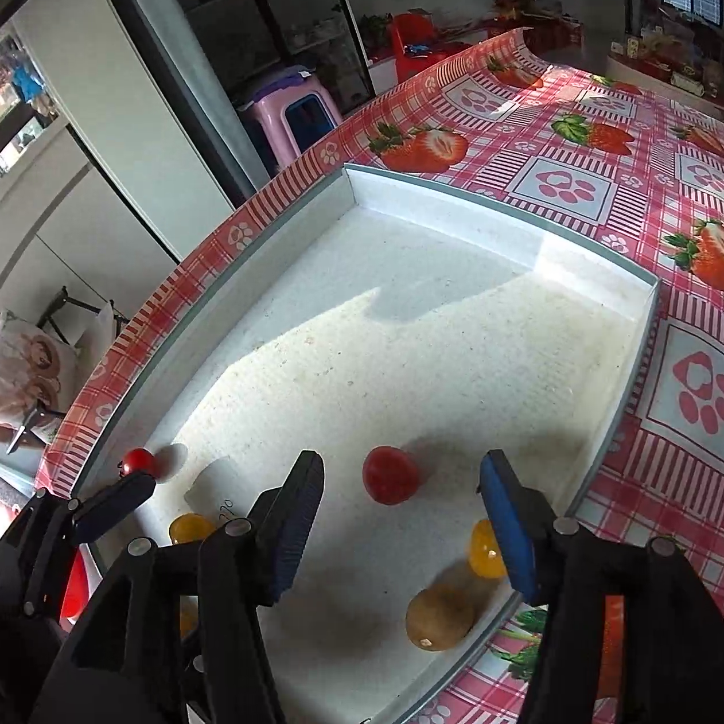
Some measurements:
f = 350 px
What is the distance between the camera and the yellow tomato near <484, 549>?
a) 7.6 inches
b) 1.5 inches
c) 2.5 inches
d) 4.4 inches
d)
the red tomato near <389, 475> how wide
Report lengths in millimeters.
23 millimeters
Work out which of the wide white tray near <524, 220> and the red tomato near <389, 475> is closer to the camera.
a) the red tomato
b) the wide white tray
a)
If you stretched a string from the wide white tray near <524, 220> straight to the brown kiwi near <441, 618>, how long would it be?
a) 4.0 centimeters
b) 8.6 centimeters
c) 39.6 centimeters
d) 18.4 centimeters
d)
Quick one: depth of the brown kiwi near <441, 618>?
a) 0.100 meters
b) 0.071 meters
a)
